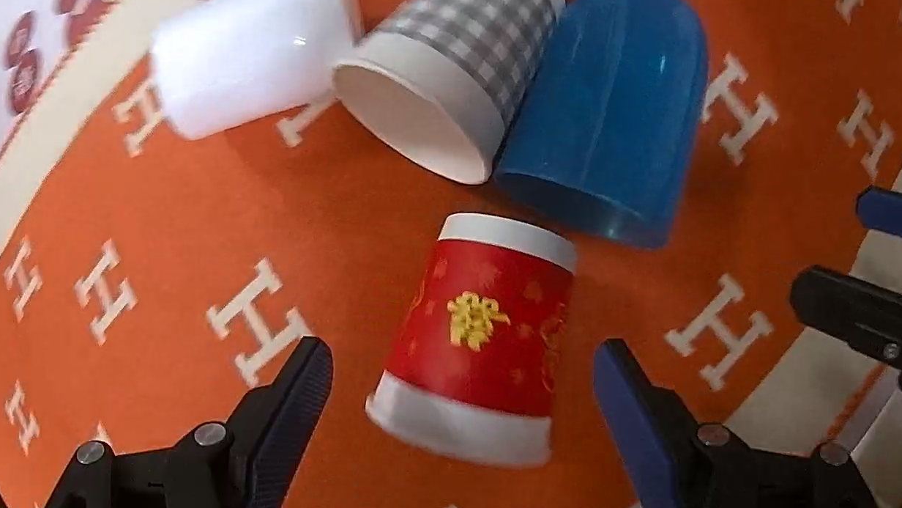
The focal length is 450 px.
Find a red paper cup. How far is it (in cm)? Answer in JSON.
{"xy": [469, 380], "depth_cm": 14.3}
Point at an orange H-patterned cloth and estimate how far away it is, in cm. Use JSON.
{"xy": [124, 273], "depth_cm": 21.8}
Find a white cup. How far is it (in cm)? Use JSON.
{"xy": [258, 48], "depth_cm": 17.5}
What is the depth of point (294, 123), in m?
0.224
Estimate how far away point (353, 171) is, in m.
0.220
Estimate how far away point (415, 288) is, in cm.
21.4
